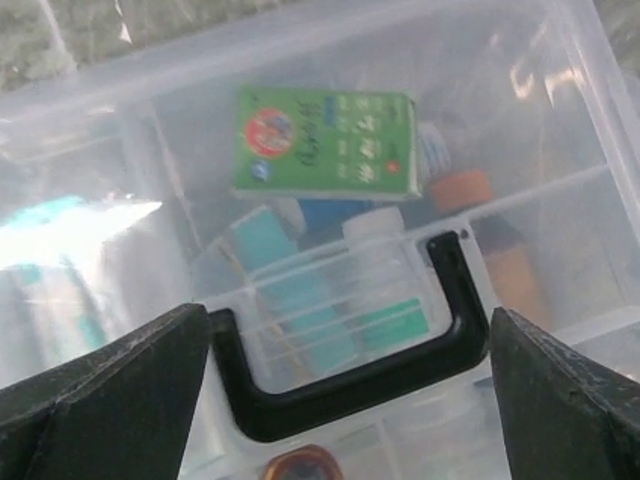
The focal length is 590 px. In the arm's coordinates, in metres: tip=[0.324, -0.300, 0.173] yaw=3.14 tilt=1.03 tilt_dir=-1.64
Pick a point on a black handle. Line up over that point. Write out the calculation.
Black handle: at (267, 417)
Spot straight below the gripper: (368, 328)
Error right in the image ≈ -0.028 m
Error up in the image ≈ -0.025 m
Image right, in the arm's axes = (cos(yaw), sin(yaw)) = (cos(3.14), sin(3.14)) = (-1.000, 0.002)
Image up, in the arm's axes = (-sin(yaw), cos(yaw)) = (-0.002, -1.000)
Move = error right * image right + error up * image up = -0.028 * (-1.000, 0.002) + (-0.025) * (-0.002, -1.000) = (0.028, 0.025) m
Target = tip + move = (0.324, -0.300) + (0.028, 0.025) = (0.352, -0.275) m
Length of the move = sqrt(0.028^2 + 0.025^2) = 0.038 m
Lined up before the move (within 0.02 m)? 0.038 >= 0.02, so no
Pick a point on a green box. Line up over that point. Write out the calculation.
Green box: at (307, 142)
Spot straight below the gripper: (368, 328)
Error right in the image ≈ -0.018 m
Error up in the image ≈ 0.057 m
Image right, in the arm's axes = (cos(yaw), sin(yaw)) = (cos(3.14), sin(3.14)) = (-1.000, 0.002)
Image up, in the arm's axes = (-sin(yaw), cos(yaw)) = (-0.002, -1.000)
Move = error right * image right + error up * image up = -0.018 * (-1.000, 0.002) + 0.057 * (-0.002, -1.000) = (0.018, -0.057) m
Target = tip + move = (0.324, -0.300) + (0.018, -0.057) = (0.342, -0.357) m
Length of the move = sqrt(0.018^2 + (-0.057)^2) = 0.060 m
Lined up before the move (within 0.02 m)? 0.060 >= 0.02, so no
